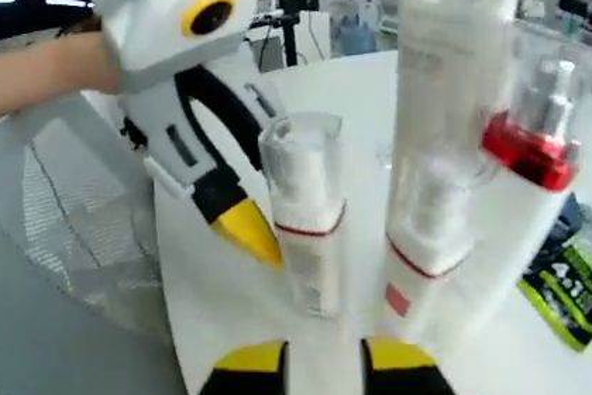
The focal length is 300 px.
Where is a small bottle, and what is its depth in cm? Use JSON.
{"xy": [291, 177], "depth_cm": 11.0}
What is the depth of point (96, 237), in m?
0.237
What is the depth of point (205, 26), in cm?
10.8
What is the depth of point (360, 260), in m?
0.209
